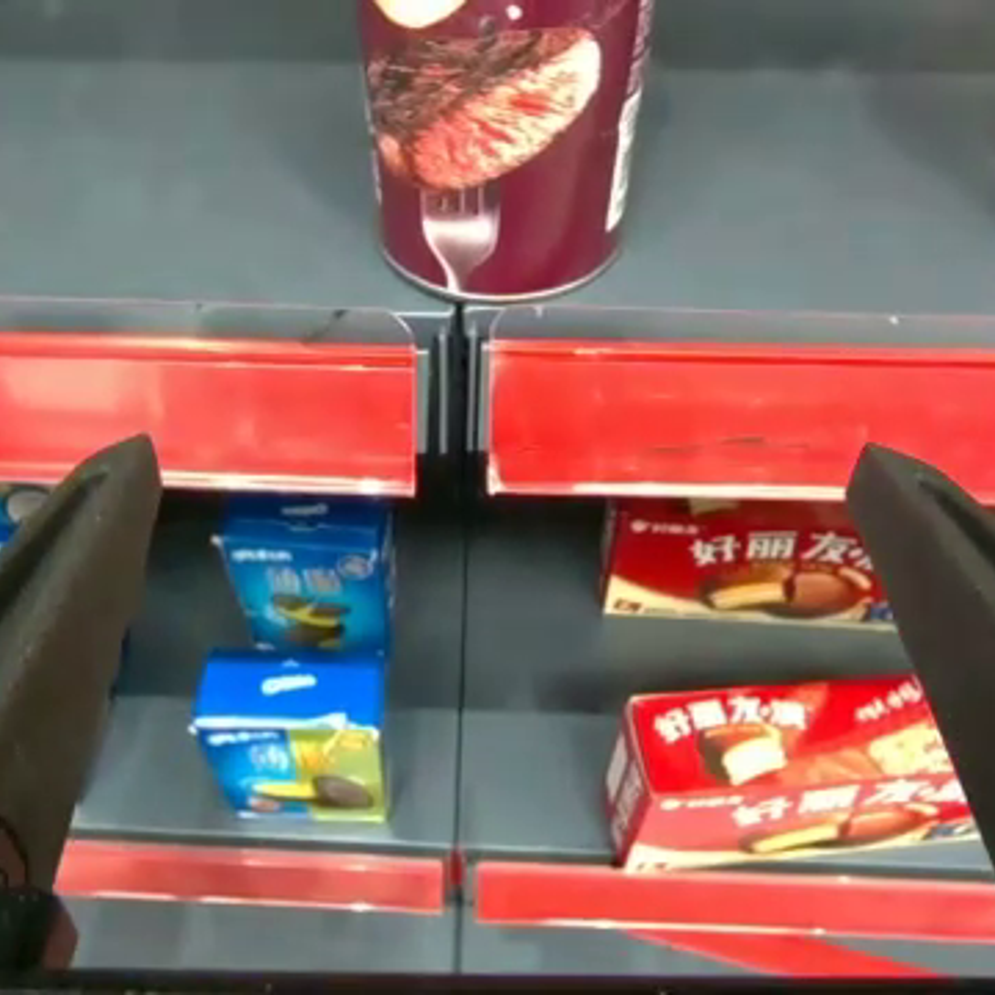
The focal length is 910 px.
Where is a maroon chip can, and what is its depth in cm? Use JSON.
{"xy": [501, 78], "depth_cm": 19.0}
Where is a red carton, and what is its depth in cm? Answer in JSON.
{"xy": [786, 769], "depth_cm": 45.7}
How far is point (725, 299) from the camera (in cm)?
22.8
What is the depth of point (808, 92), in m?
0.30
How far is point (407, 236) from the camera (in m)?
0.23
